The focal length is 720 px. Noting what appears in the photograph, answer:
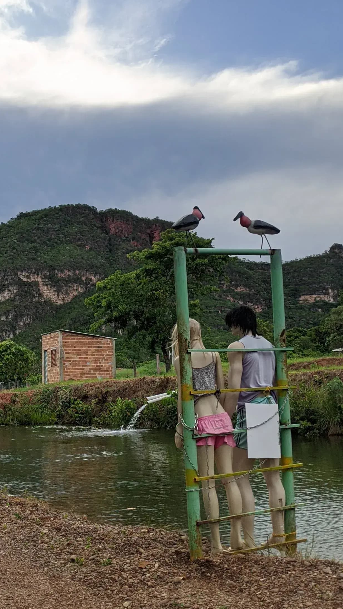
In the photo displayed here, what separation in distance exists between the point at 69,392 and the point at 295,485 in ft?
77.5

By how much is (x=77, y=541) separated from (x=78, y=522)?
1434 mm

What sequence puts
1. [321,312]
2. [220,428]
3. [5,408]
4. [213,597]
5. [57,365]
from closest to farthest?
[213,597] < [220,428] < [5,408] < [57,365] < [321,312]

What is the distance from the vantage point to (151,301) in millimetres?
37227

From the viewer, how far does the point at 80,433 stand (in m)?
27.9

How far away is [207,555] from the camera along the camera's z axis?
19.0 feet

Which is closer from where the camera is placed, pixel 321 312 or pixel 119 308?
pixel 119 308

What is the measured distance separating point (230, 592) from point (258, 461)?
3158mm

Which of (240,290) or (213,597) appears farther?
(240,290)

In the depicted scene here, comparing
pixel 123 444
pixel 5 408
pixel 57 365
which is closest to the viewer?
pixel 123 444

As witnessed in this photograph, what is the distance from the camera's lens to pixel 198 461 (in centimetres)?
600

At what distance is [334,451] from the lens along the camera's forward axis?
1750 cm

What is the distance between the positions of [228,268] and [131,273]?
4052 cm

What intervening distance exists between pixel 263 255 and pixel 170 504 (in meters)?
5.72

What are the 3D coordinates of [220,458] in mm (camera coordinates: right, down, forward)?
(398, 1256, 5977)

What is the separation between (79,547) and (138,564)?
3.25 feet

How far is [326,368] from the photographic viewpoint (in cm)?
2369

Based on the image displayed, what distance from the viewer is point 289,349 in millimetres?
5864

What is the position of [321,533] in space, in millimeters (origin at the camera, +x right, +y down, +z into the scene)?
(1734, 2655, 8647)

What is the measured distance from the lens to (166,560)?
5.78 metres

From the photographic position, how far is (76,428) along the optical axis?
3178 cm

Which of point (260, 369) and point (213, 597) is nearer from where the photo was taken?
point (213, 597)

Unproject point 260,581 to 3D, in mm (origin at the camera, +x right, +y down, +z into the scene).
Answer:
(608, 1914, 5136)
